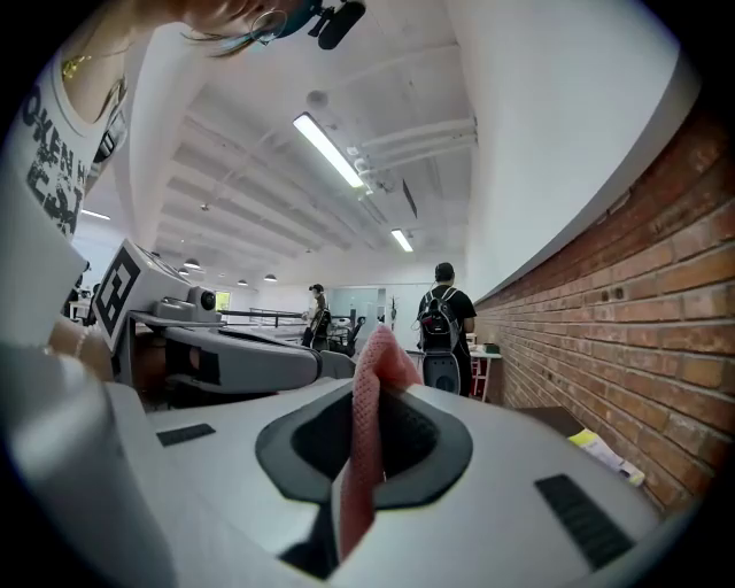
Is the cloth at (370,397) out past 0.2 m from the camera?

Nope.

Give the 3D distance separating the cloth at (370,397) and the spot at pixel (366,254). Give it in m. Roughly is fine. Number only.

5.9

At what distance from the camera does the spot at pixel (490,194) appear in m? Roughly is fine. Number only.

1.3

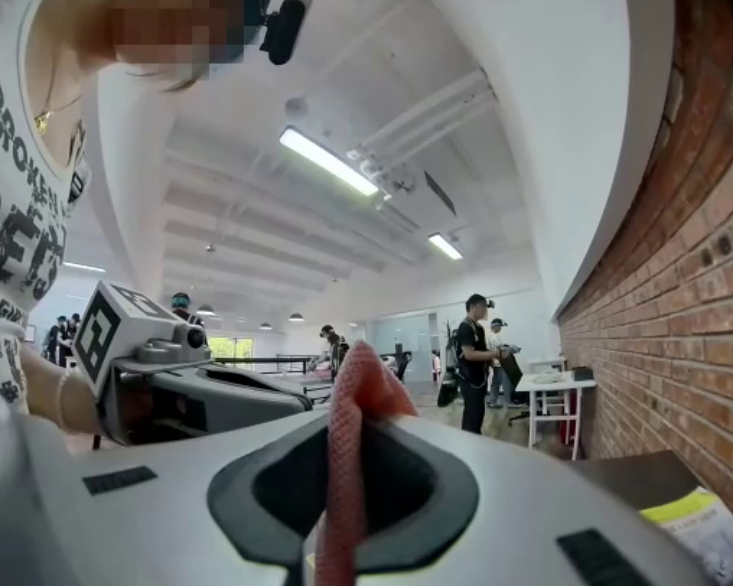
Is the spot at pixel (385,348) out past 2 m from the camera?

Yep.

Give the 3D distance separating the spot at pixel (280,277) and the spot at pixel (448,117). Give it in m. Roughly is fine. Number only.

5.2

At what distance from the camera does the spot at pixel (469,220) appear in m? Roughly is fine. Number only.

3.7

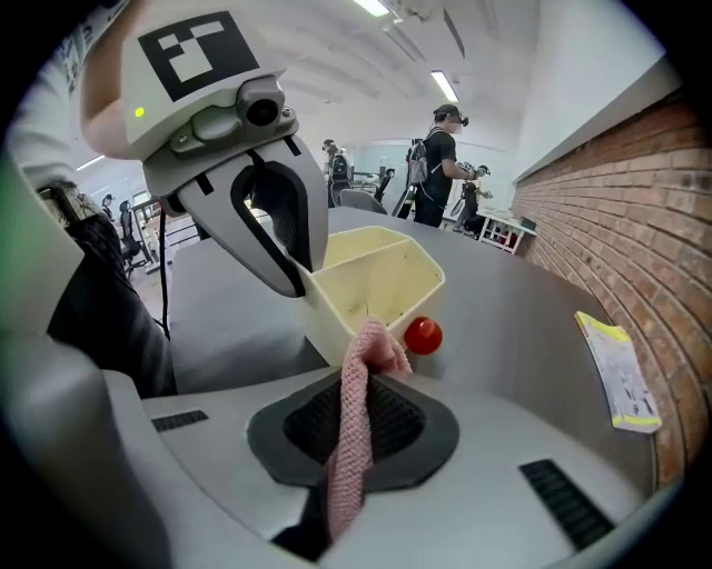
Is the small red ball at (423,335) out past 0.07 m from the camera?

Yep.

